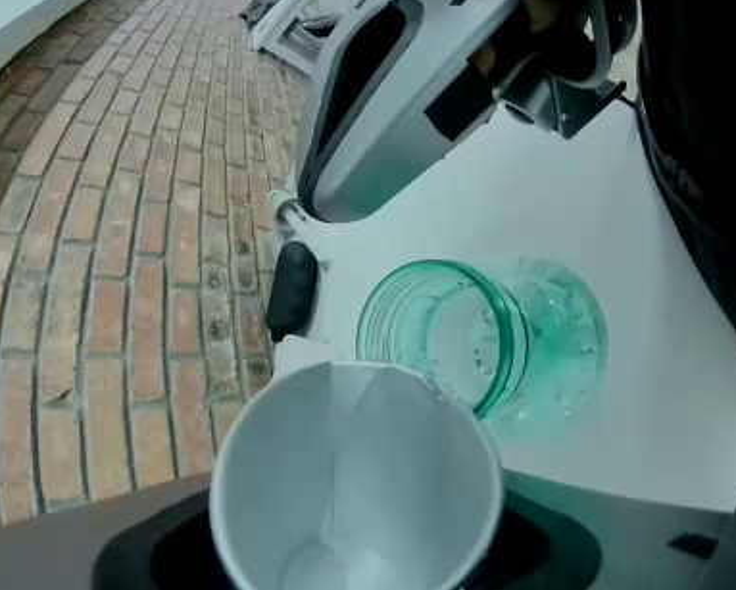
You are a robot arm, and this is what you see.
* **depth at the surface at (585, 220) (cm):** 27.4
* **real distance the surface at (120, 164) to the surface at (122, 227) (cm):** 15.9
* **depth reading for the surface at (122, 227) (cm):** 39.1
* **distance the surface at (187, 341) to the surface at (170, 254) (cm):** 16.1
* **farthest of the surface at (187, 341) and the surface at (147, 143):** surface at (147, 143)
* **lens-to-surface at (120, 164) distance (cm):** 42.9
* **the surface at (170, 254) camera range (cm):** 43.9
* **the surface at (296, 250) z distance from camera (cm):** 47.7
